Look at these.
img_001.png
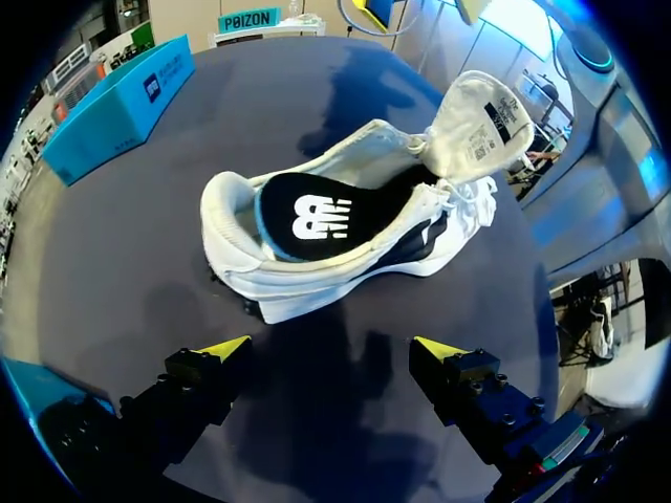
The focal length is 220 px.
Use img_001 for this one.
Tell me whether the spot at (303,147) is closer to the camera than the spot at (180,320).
no
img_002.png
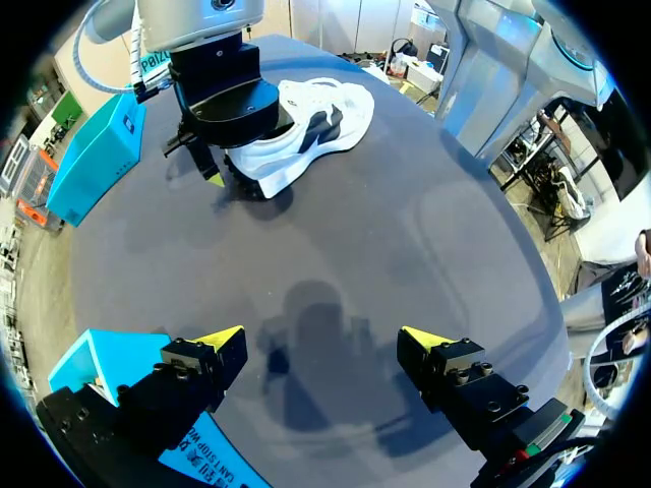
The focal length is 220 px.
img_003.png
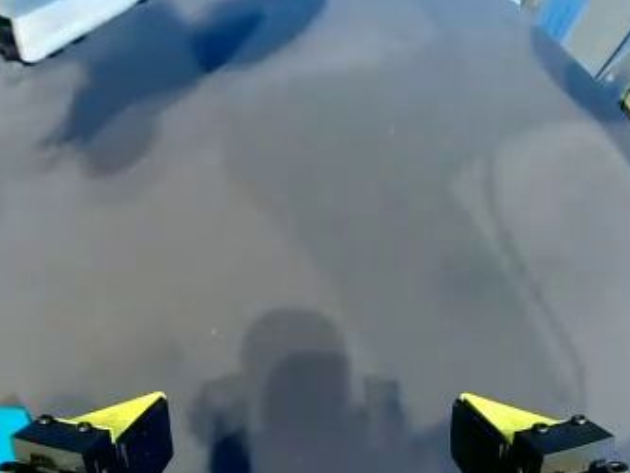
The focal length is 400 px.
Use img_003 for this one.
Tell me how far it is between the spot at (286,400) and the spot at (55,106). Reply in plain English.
A straight line from the spot at (286,400) to the spot at (55,106) would be 13.6 inches long.
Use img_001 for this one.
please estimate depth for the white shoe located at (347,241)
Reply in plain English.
The z-distance from the camera to the white shoe located at (347,241) is 5.1 inches.
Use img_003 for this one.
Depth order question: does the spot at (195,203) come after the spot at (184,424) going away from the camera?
yes
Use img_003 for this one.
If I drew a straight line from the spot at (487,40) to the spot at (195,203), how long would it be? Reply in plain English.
Straight-line distance, the spot at (487,40) to the spot at (195,203): 13.2 inches.
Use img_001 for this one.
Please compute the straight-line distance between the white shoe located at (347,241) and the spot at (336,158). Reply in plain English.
Between the white shoe located at (347,241) and the spot at (336,158), the distance is 2.2 inches.
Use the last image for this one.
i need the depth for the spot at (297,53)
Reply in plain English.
Along the camera's viewing axis, the spot at (297,53) is 13.5 inches out.
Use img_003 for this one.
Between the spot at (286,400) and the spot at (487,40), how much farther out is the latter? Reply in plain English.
The camera's distance to the spot at (487,40) is greater than its distance to the spot at (286,400) by 4.8 inches.
